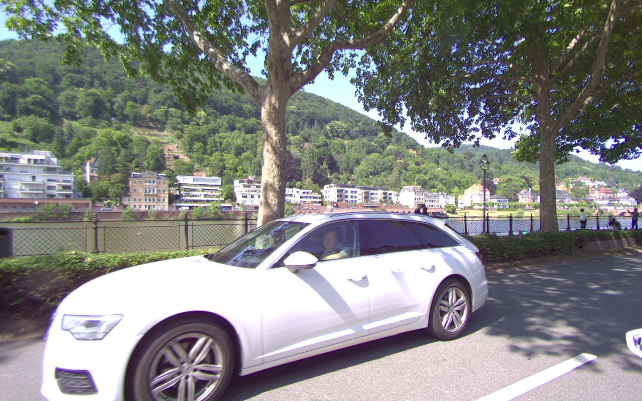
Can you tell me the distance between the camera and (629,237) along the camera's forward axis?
14465mm

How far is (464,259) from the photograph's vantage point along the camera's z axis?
13.3 feet

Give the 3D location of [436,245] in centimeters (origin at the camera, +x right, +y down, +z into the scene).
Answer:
(135, 49, 391)

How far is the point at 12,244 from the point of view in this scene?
874cm

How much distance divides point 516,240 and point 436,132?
413 inches

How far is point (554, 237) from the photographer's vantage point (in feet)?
36.2

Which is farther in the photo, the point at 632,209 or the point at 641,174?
the point at 632,209

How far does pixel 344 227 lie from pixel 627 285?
673cm

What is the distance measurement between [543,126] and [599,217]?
19.2 metres

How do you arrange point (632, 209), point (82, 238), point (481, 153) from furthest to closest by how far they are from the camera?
point (632, 209), point (481, 153), point (82, 238)

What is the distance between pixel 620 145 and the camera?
105 ft

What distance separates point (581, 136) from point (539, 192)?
16947 mm

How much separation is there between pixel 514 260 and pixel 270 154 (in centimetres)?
748

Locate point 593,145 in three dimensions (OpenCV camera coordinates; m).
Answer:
(25.36, -5.17, 30.88)

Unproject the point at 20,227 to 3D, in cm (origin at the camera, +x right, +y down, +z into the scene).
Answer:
(-815, 63, 886)

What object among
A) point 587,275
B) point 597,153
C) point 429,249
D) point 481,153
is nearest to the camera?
point 429,249

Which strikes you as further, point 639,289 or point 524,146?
point 524,146

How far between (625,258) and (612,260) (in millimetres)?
1119

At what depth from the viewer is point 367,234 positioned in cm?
394

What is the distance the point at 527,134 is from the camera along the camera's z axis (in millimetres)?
25636

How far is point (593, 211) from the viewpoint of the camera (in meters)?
27.7

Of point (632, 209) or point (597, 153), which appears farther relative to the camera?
point (597, 153)

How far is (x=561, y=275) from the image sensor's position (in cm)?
758
